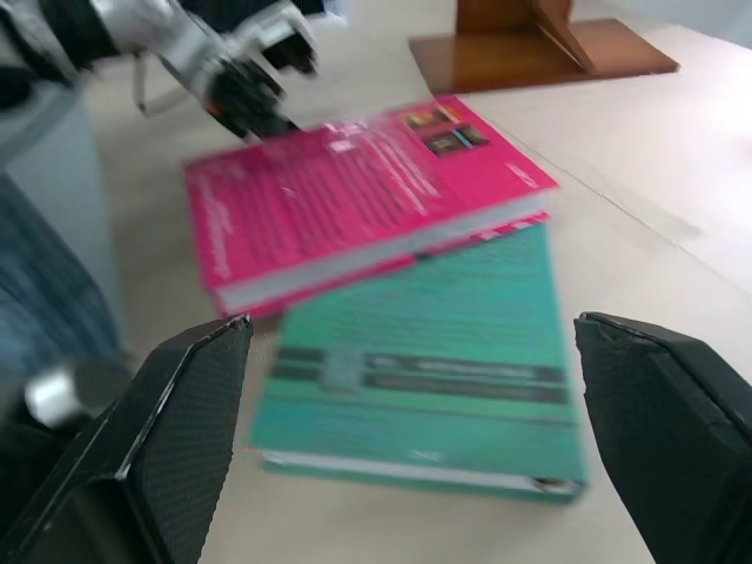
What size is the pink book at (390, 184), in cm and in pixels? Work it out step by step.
Physical size ≈ 24.3 cm
Endpoints: (196, 247), (513, 146)
Size in pixels = √((513 − 196)² + (247 − 146)²) = 333 px
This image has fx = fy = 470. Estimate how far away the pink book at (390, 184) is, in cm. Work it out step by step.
Depth = focal length × physical size / size in pixels = 470 × 24.3 / 333 = 34.3 cm
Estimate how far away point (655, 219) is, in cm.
35.4
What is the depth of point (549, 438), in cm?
22.6
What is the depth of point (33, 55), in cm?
35.2
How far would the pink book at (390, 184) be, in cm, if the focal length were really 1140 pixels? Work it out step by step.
Depth = focal length × physical size / size in pixels = 1140 × 24.3 / 333 = 83.2 cm
